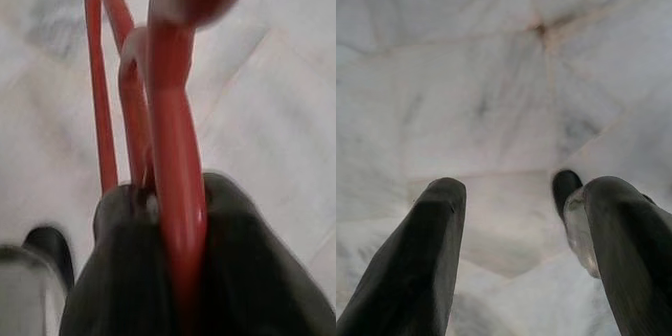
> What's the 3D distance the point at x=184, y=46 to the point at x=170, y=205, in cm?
2.6 cm
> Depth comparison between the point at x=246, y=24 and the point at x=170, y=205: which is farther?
the point at x=246, y=24
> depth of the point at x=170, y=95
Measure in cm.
7.3 cm
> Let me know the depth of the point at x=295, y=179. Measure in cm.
66.4 cm
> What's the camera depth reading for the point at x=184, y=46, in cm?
7.0 cm
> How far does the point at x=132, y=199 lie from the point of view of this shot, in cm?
7.6 cm
